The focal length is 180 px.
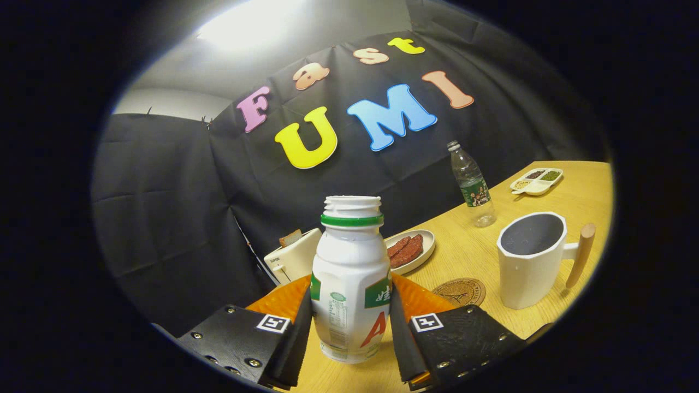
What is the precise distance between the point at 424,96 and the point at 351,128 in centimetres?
39.5

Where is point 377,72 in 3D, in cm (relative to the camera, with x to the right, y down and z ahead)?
(11.0, -76.3, 67.0)

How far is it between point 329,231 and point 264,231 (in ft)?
2.892

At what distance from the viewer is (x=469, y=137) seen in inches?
24.33

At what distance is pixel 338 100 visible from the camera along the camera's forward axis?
73.4cm

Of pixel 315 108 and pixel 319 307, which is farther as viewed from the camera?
pixel 315 108

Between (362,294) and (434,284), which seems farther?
(434,284)

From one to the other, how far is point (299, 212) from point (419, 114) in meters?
0.751

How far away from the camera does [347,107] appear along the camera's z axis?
72.7cm

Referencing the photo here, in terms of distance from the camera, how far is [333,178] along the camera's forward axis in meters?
0.777

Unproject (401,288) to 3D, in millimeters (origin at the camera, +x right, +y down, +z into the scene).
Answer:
(31, 66, 105)

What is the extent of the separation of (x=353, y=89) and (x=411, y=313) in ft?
3.133

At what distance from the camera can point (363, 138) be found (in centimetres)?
73.3

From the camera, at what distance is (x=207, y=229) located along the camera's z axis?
0.647 meters

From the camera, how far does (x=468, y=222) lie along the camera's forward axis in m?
0.386

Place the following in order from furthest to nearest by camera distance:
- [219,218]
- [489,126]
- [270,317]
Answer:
[219,218] > [489,126] > [270,317]

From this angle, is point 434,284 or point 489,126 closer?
point 434,284

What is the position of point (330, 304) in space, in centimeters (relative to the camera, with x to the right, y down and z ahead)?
(-1.5, 6.9, 9.0)

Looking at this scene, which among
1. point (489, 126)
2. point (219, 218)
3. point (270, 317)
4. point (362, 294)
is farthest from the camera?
point (219, 218)

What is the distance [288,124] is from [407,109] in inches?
23.49

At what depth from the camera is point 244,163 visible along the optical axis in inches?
33.41

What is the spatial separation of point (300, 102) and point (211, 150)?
65.8 cm

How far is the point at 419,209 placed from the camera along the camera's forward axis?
0.713 m
